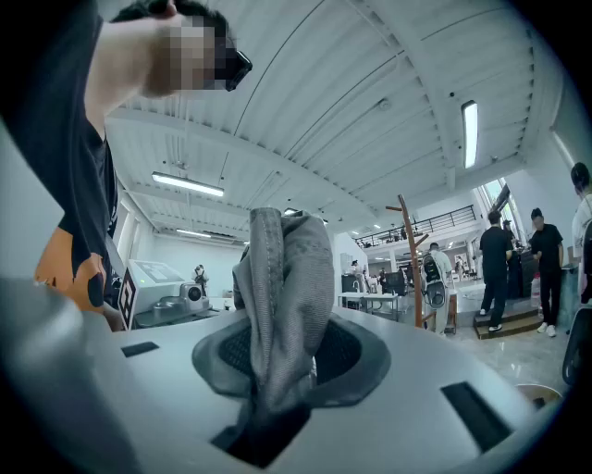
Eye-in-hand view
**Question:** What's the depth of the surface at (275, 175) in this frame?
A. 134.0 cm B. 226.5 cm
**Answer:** B

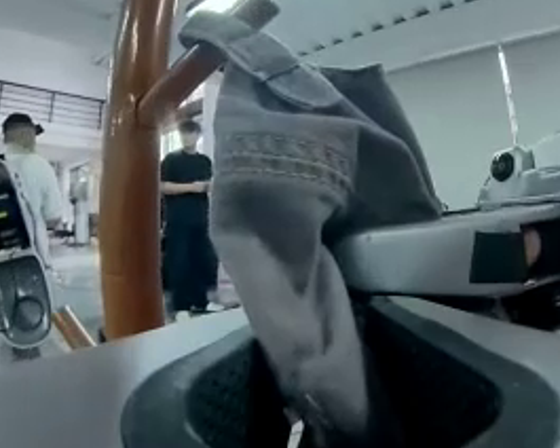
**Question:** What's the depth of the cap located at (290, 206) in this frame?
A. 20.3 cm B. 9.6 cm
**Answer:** B

